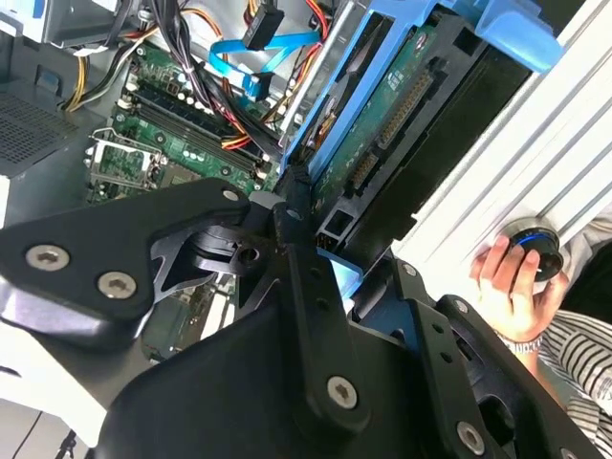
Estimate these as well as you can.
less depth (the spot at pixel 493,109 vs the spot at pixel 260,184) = The spot at pixel 493,109.
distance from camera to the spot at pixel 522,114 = 39.3 centimeters.
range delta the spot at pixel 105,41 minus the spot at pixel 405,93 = 17.9 centimeters.
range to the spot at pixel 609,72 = 37.0 centimeters.
